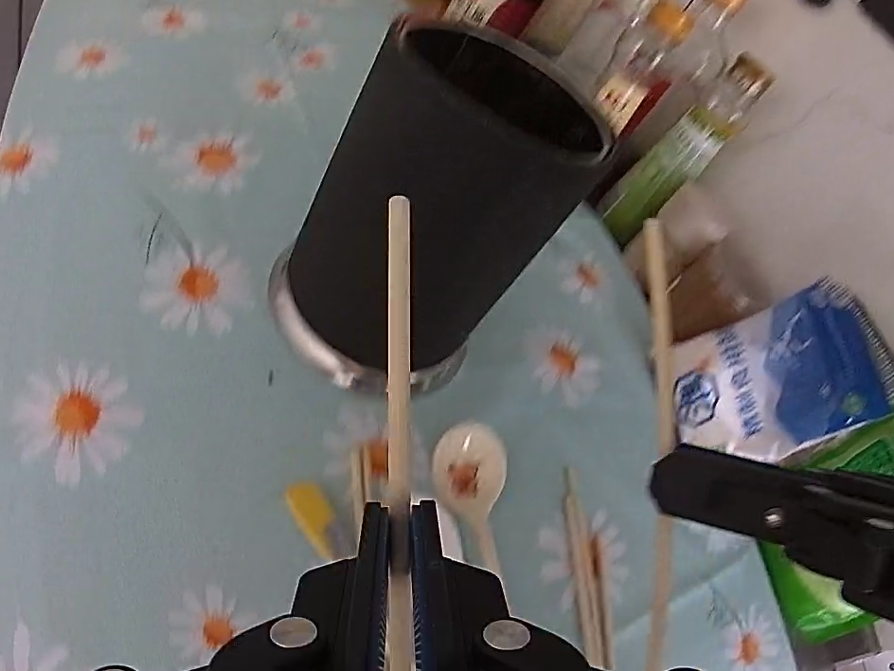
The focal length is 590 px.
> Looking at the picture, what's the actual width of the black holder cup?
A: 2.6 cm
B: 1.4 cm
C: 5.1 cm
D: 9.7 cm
D: 9.7 cm
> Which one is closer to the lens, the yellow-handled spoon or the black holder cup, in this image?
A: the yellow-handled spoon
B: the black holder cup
B: the black holder cup
